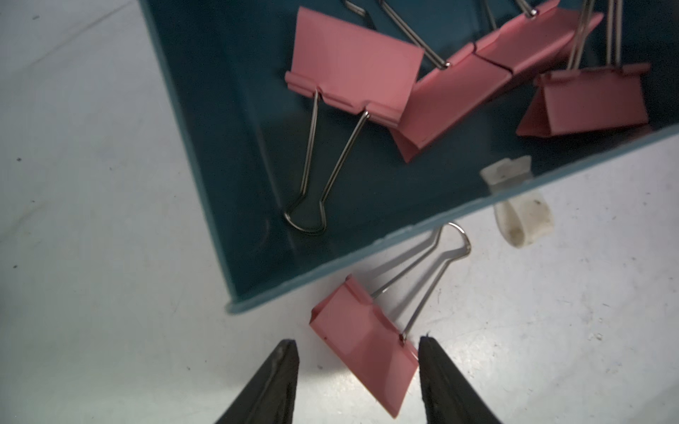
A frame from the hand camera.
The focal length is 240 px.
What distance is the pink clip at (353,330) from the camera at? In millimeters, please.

Roughly 97 mm

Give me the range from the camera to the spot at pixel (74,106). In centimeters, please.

Roughly 10.1 cm

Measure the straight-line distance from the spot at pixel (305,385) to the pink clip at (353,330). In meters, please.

Roughly 0.038 m

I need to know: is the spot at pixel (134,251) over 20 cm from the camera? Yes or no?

No

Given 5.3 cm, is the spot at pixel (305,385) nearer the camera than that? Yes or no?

No

